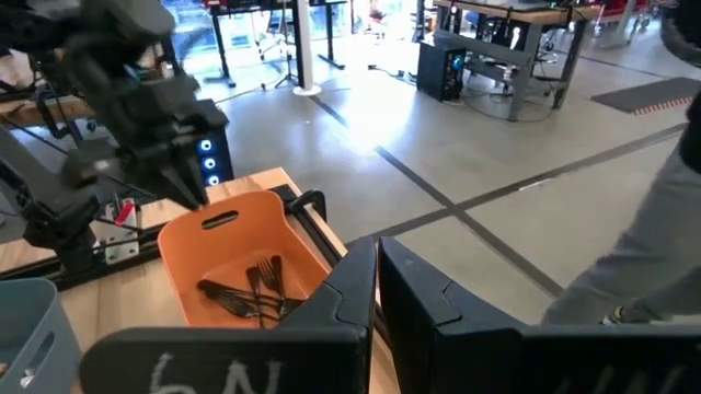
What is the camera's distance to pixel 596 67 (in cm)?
445.1

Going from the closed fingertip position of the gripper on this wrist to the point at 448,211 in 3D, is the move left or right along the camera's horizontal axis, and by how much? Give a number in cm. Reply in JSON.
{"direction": "right", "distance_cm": 58.4}

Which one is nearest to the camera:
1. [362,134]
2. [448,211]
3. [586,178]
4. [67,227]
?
[67,227]

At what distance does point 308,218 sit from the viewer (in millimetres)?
695

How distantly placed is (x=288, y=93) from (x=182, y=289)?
369.8 cm

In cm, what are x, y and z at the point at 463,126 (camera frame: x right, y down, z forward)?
(101.2, -59.7, 312.4)

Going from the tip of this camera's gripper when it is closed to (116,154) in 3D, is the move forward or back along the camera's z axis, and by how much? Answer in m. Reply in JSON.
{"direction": "forward", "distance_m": 0.246}

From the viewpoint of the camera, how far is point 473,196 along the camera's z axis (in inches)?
88.42

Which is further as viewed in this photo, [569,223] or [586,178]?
[586,178]

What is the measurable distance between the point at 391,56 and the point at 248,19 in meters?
1.949

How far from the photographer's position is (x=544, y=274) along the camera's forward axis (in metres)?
1.691

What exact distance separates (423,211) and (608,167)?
4.812ft

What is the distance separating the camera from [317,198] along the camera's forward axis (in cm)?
73.4

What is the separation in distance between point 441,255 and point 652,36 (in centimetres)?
595.6

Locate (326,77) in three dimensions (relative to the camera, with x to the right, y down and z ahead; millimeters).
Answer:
(-268, -1472, 4476)

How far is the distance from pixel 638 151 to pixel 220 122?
10.664 feet

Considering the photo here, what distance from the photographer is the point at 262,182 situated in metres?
0.826

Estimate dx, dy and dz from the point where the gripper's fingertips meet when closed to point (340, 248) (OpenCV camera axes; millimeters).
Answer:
(-25, 77, 521)

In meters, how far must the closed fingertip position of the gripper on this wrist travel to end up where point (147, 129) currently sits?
0.352

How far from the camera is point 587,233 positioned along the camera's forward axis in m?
1.923

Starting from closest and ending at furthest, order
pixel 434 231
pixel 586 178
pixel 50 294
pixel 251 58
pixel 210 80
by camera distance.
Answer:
pixel 50 294
pixel 434 231
pixel 586 178
pixel 210 80
pixel 251 58

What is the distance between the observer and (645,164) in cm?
250.8

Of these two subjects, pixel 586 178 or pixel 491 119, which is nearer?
pixel 586 178

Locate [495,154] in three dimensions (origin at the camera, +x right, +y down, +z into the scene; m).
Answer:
(1.113, -0.300, 2.692)

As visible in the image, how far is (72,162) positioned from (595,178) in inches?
110.62

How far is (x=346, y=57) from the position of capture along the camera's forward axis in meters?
5.055
